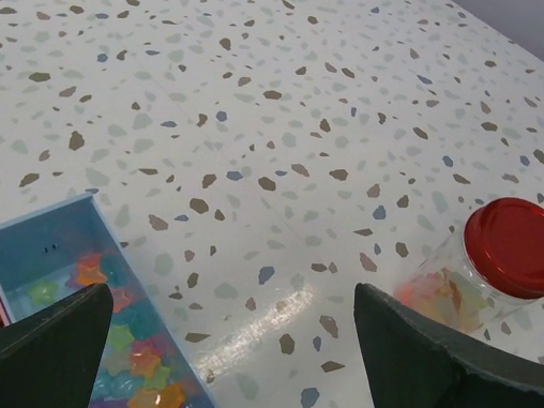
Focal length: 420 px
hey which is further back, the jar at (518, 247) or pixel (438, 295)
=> pixel (438, 295)
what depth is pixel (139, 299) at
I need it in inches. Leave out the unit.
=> 10.7
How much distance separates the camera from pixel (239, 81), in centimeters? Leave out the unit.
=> 48.8
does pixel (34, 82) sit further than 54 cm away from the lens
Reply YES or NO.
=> NO.
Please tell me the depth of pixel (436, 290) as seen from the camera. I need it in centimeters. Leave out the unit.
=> 30.3
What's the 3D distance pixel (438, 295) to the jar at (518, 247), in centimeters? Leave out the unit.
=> 6.9
